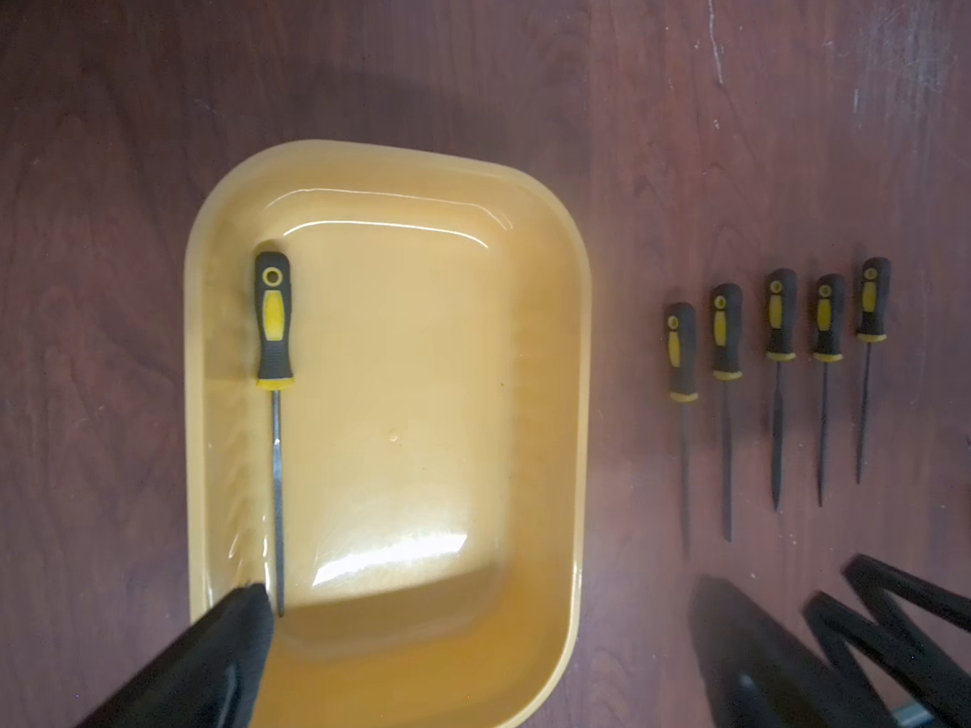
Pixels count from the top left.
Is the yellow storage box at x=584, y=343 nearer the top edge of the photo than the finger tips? yes
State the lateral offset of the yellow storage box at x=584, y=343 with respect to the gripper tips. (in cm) right by 4.7 cm
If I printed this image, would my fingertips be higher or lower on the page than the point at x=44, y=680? higher
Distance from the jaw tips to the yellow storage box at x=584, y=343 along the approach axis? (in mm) 128 mm
